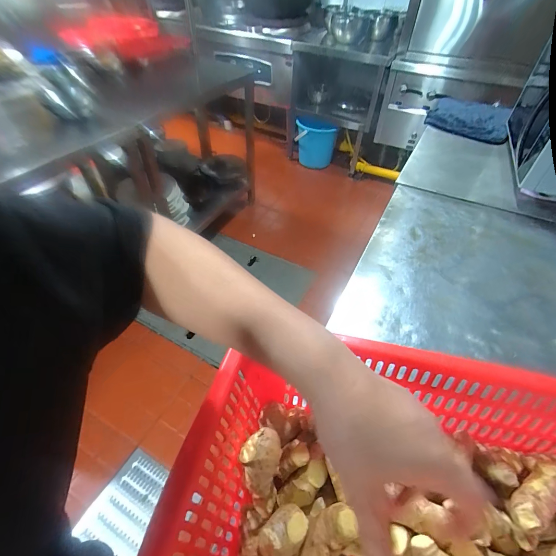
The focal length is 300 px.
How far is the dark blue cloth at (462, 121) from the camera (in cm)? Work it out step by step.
Endpoints: (425, 117), (507, 129)
Physical size ≈ 30.2 cm
Apparent size = √((507 - 425)² + (129 - 117)²) = 83 px
Depth = focal length · physical size / apparent size = 300 · 30.2 / 83 = 109.2 cm
